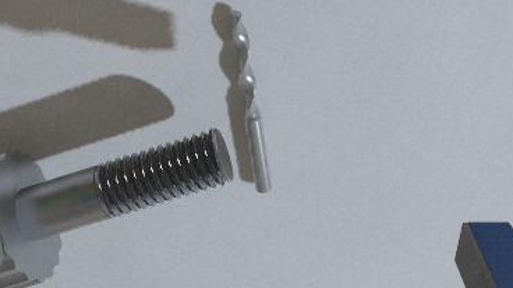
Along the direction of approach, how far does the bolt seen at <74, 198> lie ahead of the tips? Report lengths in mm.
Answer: 30 millimetres
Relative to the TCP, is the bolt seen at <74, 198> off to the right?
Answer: no
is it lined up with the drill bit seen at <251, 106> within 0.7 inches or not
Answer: yes
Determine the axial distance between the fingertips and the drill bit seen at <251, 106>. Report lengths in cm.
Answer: 5.3 centimetres
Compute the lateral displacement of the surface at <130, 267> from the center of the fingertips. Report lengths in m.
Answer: left: 0.032 metres
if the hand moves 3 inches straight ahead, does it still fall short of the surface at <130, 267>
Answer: no
